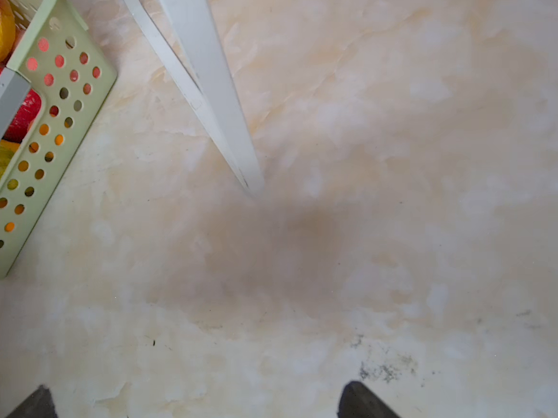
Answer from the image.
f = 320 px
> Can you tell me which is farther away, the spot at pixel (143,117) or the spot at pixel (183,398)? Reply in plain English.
The spot at pixel (143,117), by depth.
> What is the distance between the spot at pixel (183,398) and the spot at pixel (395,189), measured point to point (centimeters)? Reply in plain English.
About 16.6 cm, straight-line.
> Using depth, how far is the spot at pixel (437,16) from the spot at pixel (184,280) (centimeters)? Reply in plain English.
About 21.9 cm apart.
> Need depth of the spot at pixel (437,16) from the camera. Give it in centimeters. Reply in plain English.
Approximately 23.0 cm.
